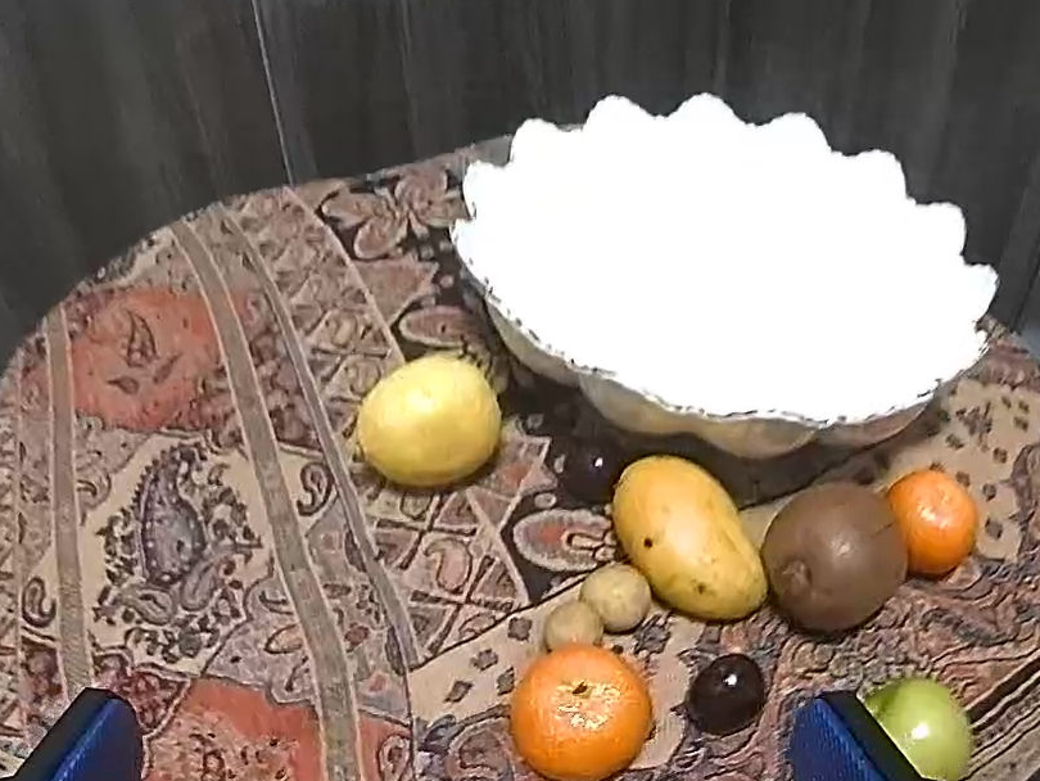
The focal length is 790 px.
To fit around the lemon at (428, 424), the fingers should spread 61 millimetres.
The white scalloped bowl at (756, 290) and the lemon at (428, 424) differ in depth, and the closer of them is the lemon.
